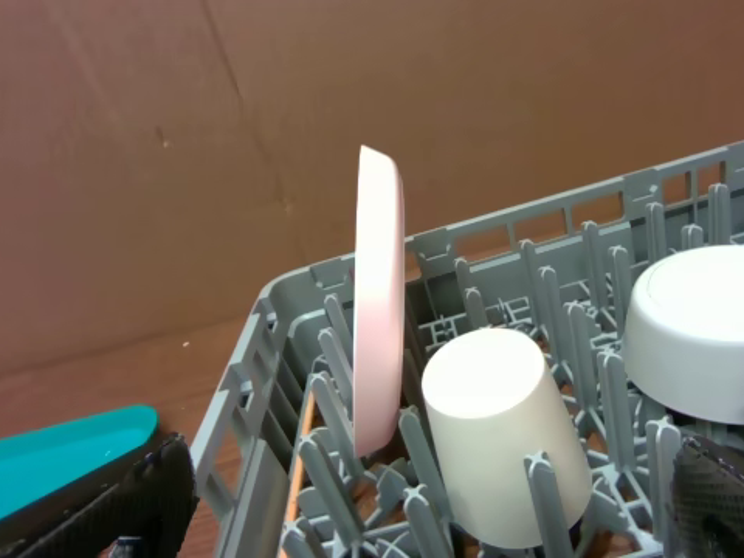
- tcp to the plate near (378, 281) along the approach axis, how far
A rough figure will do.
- Roughly 13 cm.
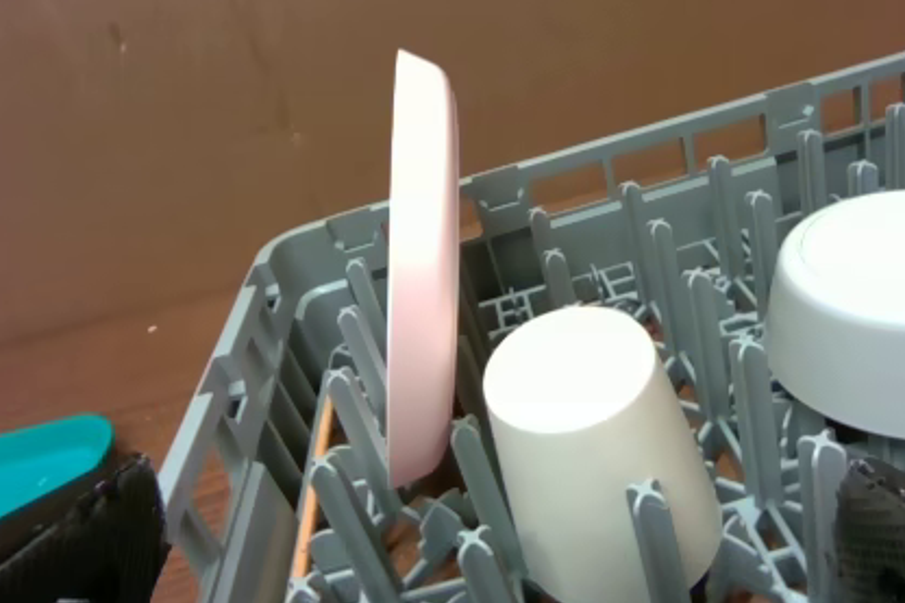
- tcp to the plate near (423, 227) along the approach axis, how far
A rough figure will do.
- Roughly 14 cm.
